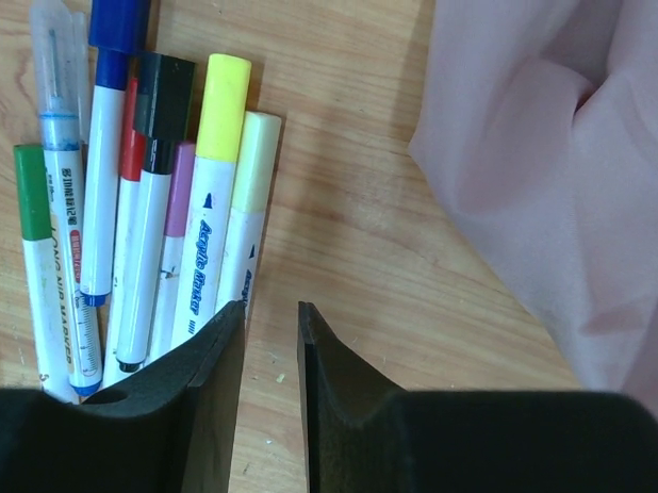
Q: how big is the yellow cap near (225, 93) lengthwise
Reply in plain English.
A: Based on the photo, the length of the yellow cap near (225, 93) is estimated at 3.0 cm.
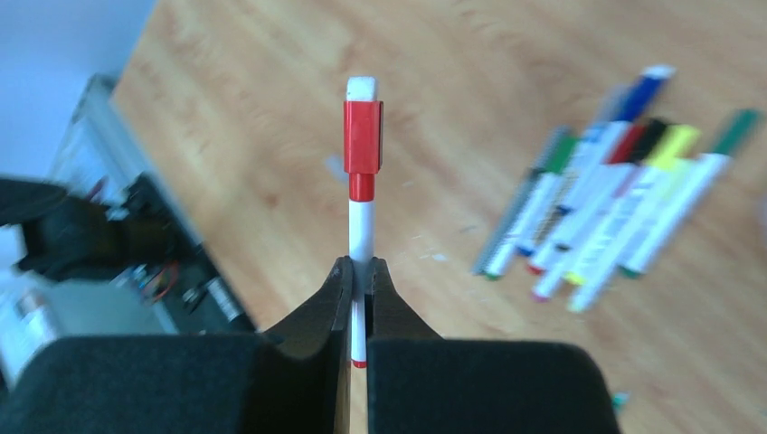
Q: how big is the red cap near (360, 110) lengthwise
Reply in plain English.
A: Based on the photo, the length of the red cap near (360, 110) is estimated at 3.3 cm.
